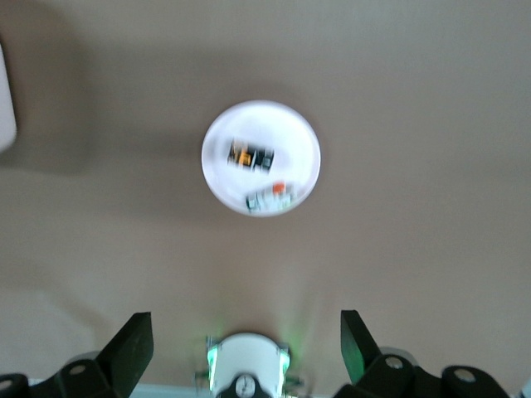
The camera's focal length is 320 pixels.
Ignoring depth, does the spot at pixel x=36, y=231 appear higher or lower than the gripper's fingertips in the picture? higher
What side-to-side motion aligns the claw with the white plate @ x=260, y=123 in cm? right: 0.4 centimetres
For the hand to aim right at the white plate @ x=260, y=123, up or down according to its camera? up
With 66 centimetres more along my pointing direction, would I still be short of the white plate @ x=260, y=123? no
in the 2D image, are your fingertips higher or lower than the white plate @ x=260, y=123 lower
